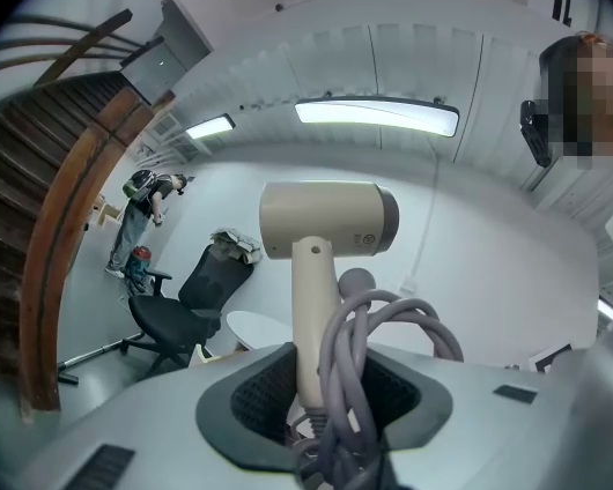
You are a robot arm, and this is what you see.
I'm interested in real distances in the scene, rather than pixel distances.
the spot at <168, 237> / the spot at <261, 145> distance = 194 cm.
estimated depth of the spot at <413, 146> = 133 cm.
depth to the spot at <214, 190> = 227 cm.
